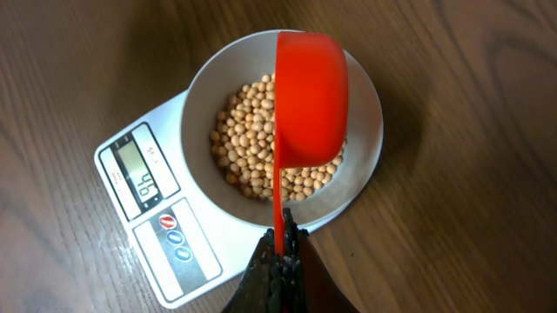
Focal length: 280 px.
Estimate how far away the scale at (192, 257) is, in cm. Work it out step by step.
Real size ≈ 15.0 cm
Edge pixels: (131, 124), (222, 282)
Size in pixels = √((222 - 131)² + (282 - 124)²) = 182 px
Distance = focal length · real size / size in pixels = 280 · 15.0 / 182 = 23.1 cm
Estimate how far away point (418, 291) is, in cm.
22.4
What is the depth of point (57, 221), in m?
0.254
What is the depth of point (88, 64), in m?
0.273
